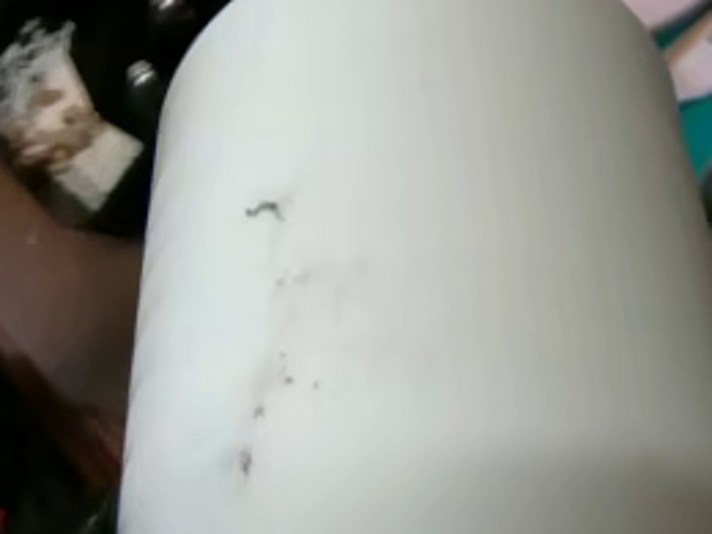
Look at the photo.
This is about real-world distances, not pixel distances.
The spot at pixel (639, 108) and the spot at pixel (409, 349) are 39 millimeters apart.
The distance from the camera to the spot at pixel (379, 190) is 77 millimeters.
The camera's distance to the spot at pixel (403, 80) comes out to 82 millimeters.
From the viewpoint of this photo, the spot at pixel (89, 516) is 86 millimeters away.
The depth at the spot at pixel (409, 349) is 70 millimeters.
In this image, the depth of the spot at pixel (650, 275) is roughly 78 millimeters.
The 3D distance between the spot at pixel (379, 190) and the spot at pixel (89, 516) comes to 41 millimeters.
